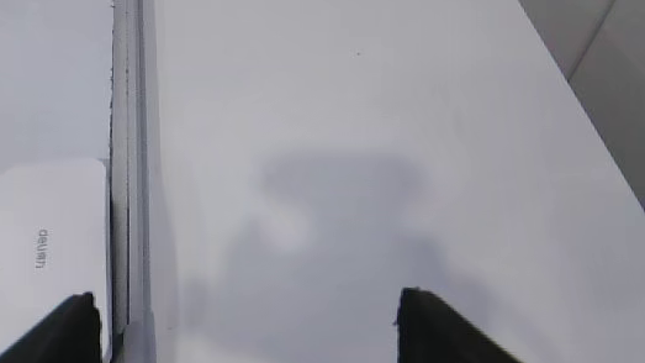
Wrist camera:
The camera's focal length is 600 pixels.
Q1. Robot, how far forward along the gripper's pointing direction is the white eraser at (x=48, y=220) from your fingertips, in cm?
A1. Approx. 19.2 centimetres

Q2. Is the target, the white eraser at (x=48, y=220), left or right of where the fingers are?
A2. Left

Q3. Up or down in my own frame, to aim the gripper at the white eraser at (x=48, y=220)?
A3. Down

